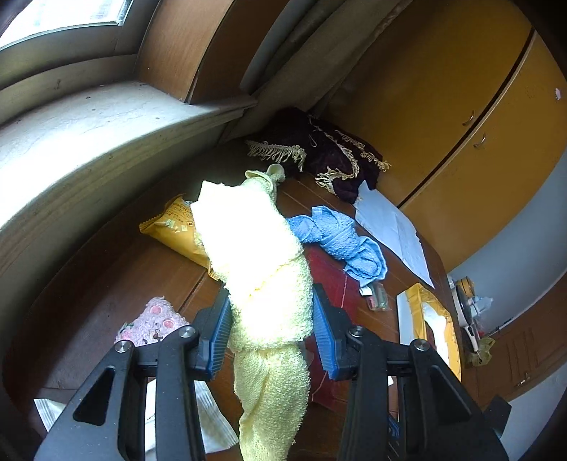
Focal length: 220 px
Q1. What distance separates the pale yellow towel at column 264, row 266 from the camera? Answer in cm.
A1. 10.3 centimeters

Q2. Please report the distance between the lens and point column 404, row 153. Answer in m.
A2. 0.575 meters

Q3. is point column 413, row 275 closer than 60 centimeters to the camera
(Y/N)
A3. Y

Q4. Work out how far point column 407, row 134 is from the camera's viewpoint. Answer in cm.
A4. 53.8 centimeters

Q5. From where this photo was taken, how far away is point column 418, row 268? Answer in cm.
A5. 47.5 centimeters

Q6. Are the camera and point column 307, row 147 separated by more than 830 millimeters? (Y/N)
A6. N

